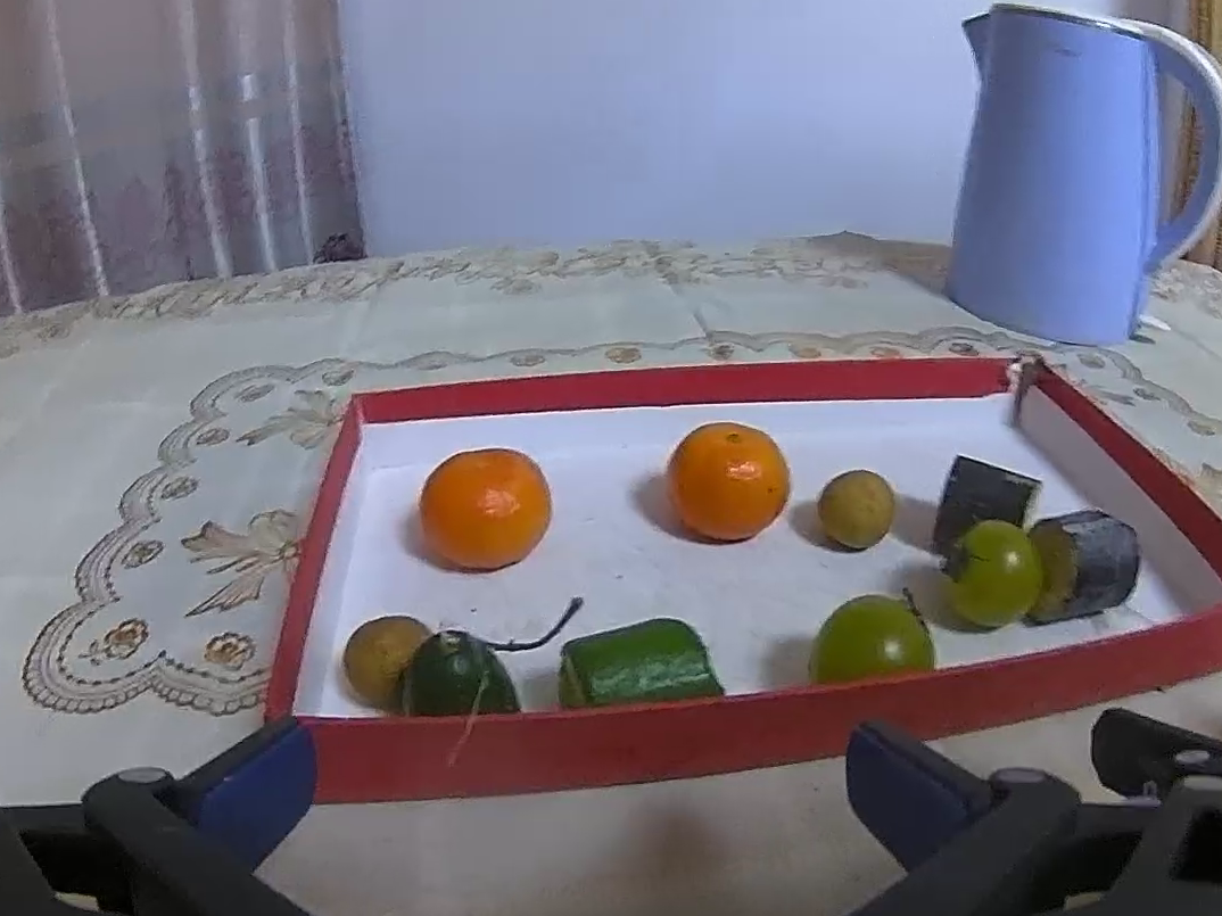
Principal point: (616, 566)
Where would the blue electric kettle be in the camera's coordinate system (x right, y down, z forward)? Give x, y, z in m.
0.313, -0.187, 0.474
